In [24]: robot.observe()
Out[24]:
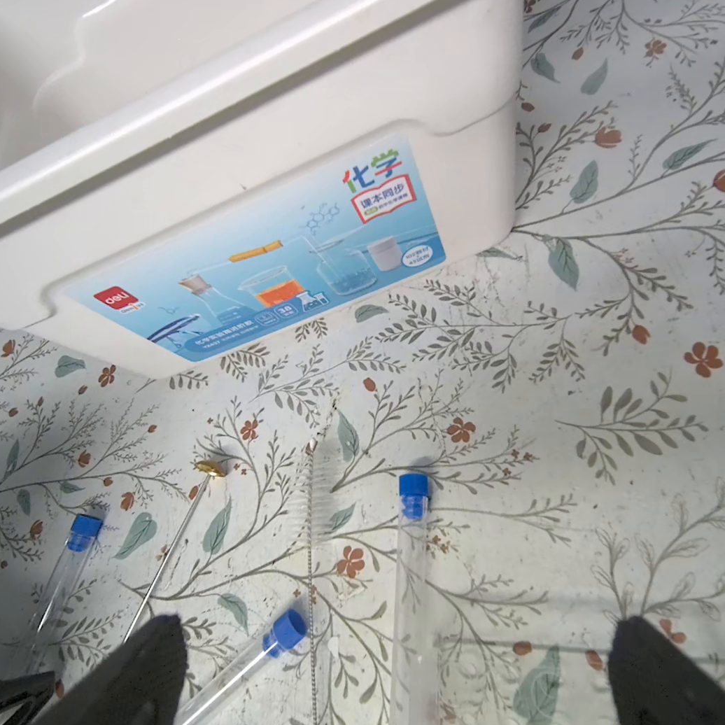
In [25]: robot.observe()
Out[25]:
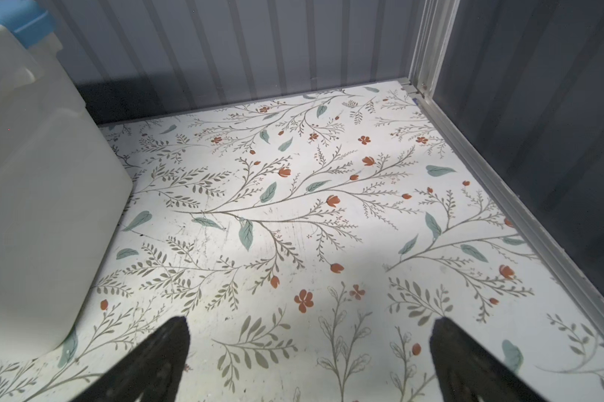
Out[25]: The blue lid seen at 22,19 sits 279 mm from the gripper's fingertips.
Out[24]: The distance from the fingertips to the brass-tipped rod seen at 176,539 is 242 mm.
